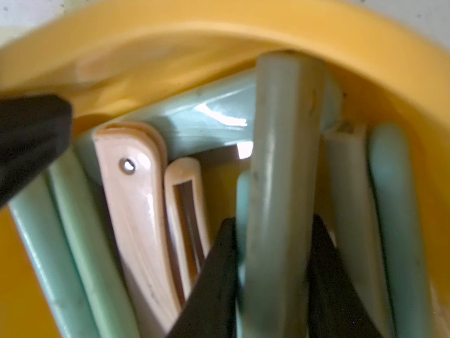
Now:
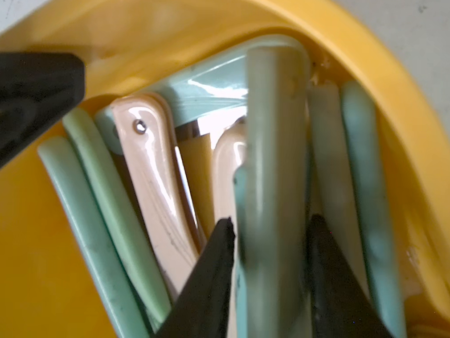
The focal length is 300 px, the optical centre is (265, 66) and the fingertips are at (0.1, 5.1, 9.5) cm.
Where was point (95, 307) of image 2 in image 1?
out of view
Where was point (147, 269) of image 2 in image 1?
[124, 328]
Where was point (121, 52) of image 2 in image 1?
[111, 81]
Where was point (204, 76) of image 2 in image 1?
[215, 104]
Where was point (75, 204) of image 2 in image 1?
[50, 249]
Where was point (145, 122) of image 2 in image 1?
[133, 161]
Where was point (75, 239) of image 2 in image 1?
[43, 293]
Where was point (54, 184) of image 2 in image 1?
[19, 228]
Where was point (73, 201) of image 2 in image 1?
[46, 246]
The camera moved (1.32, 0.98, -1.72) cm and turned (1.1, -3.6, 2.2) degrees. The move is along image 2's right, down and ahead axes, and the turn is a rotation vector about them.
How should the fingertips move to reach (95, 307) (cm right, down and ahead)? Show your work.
In image 1: out of view, so can't triangulate
Depth by eye ≈ 12.0 cm
Right of the camera ≈ -6.8 cm
Down from the camera ≈ 9.0 cm
From the fingertips = (right, down, depth) - fingertips = (-6.8, 9.0, 12.0) - (0.1, 5.1, 9.5) = (-6.9, 3.9, 2.5) cm
Between the fingers? no
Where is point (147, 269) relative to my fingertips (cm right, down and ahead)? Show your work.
In image 1: (124, 328)
Lens distortion: small
Without the rotation = (124, 328) rotated by (-1.1, 3.6, -2.2) degrees = (154, 336)
Shift in y = 336 - 269 = 67 px
Pixels from centre = 336 - 66 = 270 px
Depth = (focal length * move down - pixels from centre * move ahead) / shift = (300 * 0.98 - 270 * (-1.72)) / 67 = (294 - (-464.4)) / 67 = 758.4 / 67 = 11.3 cm
Right of the camera ≈ -4.5 cm
Down from the camera ≈ 7.1 cm
From the fingertips = (right, down, depth) - fingertips = (-4.5, 7.1, 11.3) - (0.1, 5.1, 9.5) = (-4.6, 2.0, 1.8) cm
Between the fingers? no
